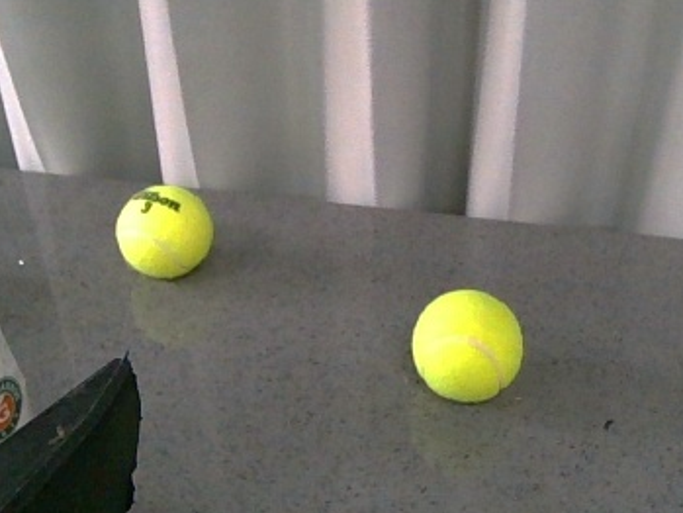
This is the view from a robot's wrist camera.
Operator: what depth is pixel (449, 386) at
Write numbers in words.
Robot: Forty-seven centimetres
Operator: Estimate depth: pixel (396, 167). Write numbers in words.
Robot: Sixty-eight centimetres
Operator: Is it pixel (184, 249) or pixel (439, 486) that's closer to the camera?
Robot: Pixel (439, 486)
Operator: the camera and pixel (212, 8) more than 50 centimetres apart?
Robot: Yes
Operator: Depth to pixel (106, 349), please. Write numbers in words.
Robot: Fifty-four centimetres
Operator: Distance of pixel (184, 249) relative to pixel (106, 349)? Write numbers in words.
Robot: Nine centimetres
Operator: What is the Euclidean distance between pixel (439, 486) and pixel (396, 167)? Write numbers in words.
Robot: Thirty-two centimetres
